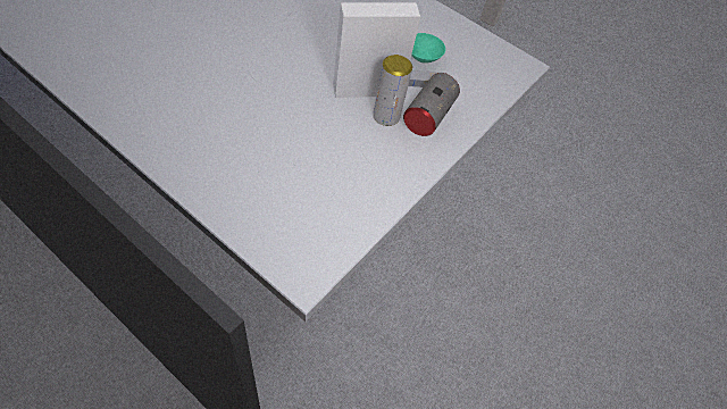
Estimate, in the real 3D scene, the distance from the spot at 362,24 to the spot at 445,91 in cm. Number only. 20.3
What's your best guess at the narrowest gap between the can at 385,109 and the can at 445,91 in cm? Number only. 0.7
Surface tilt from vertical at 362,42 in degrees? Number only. 0
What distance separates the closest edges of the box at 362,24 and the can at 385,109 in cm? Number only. 2.9
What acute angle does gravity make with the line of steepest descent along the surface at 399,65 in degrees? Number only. 90
